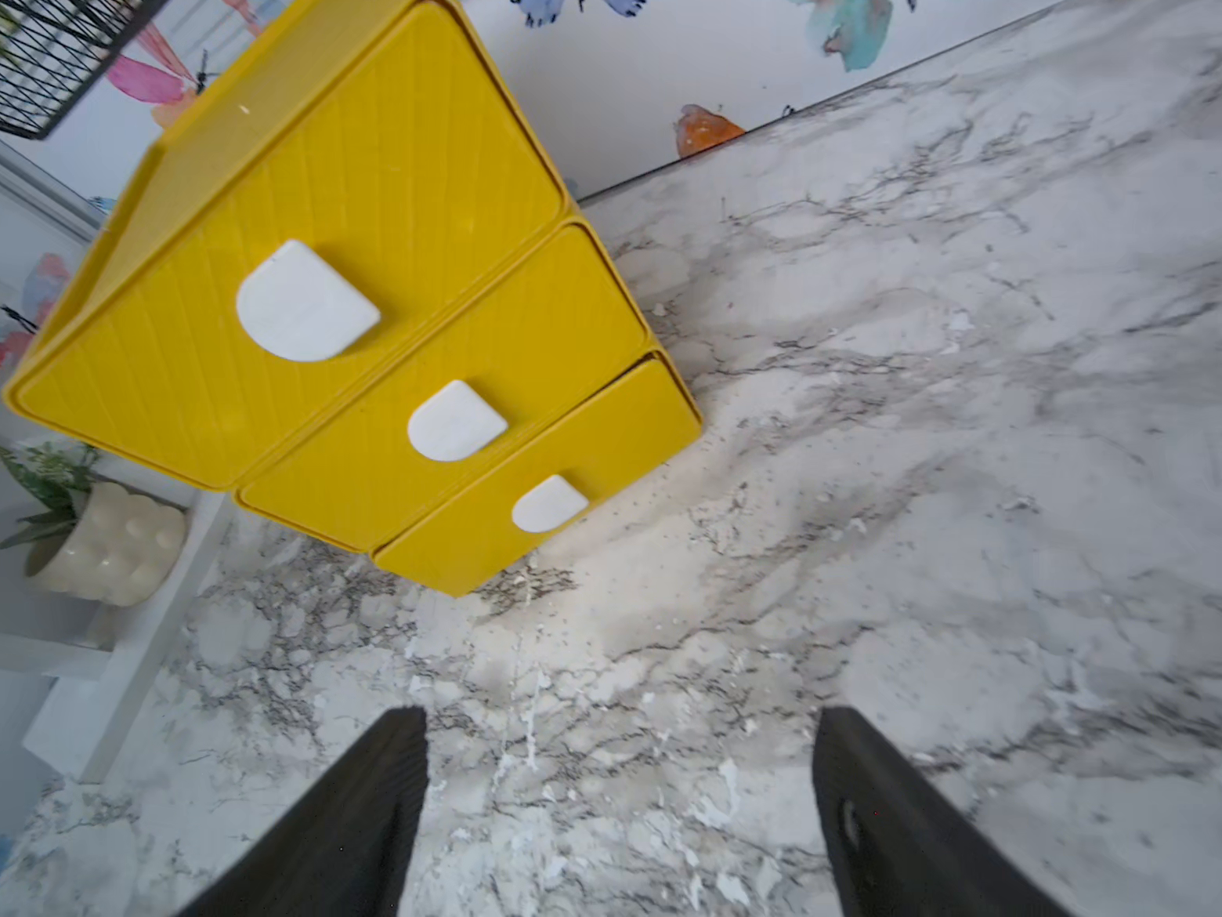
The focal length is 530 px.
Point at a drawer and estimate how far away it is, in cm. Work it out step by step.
Position in the image: (634, 425)
Edges: (412, 579), (683, 390)
Apparent span = √((683 − 412)² + (579 − 390)²) = 330 px
Actual span ≈ 17.9 cm
Distance from the camera = focal length × actual span / apparent span = 530 × 17.9 / 330 = 28.7 cm
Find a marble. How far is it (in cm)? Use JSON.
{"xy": [995, 295], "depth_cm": 26.0}
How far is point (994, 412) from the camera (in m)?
0.236
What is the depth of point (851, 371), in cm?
27.9
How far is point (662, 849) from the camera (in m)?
0.220
